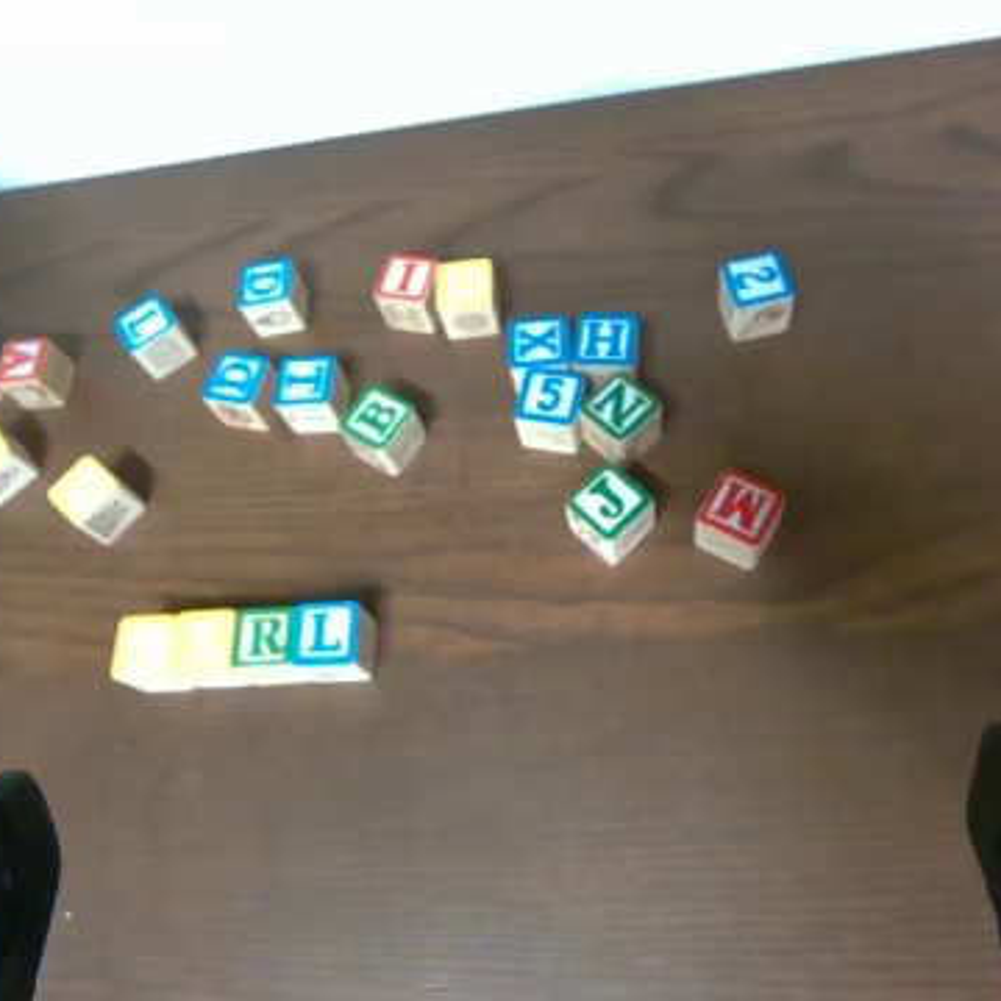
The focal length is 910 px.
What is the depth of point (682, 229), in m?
0.51
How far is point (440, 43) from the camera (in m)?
0.53
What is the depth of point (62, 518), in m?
0.51
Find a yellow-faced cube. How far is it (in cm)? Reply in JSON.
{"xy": [93, 499], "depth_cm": 47.0}
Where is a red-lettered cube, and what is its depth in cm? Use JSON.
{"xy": [743, 510], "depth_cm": 40.0}
